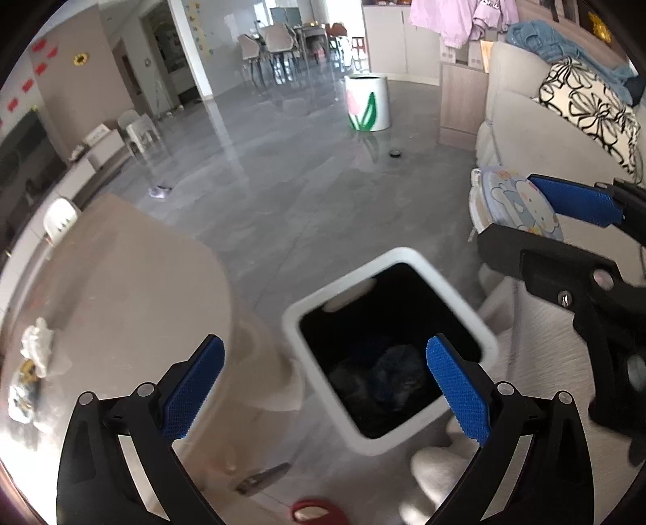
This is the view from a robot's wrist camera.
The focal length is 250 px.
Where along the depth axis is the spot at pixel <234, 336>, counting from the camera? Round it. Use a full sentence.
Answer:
The spot at pixel <234, 336> is at a depth of 0.16 m.
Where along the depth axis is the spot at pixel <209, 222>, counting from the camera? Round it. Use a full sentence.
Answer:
The spot at pixel <209, 222> is at a depth of 0.89 m.
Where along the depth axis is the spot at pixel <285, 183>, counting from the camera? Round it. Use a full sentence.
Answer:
The spot at pixel <285, 183> is at a depth of 0.94 m.
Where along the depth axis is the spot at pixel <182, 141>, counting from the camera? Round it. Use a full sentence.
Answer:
The spot at pixel <182, 141> is at a depth of 1.66 m.
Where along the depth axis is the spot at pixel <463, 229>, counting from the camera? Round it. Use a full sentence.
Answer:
The spot at pixel <463, 229> is at a depth of 0.66 m.
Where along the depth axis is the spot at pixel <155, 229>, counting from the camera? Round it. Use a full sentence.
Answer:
The spot at pixel <155, 229> is at a depth of 0.24 m.
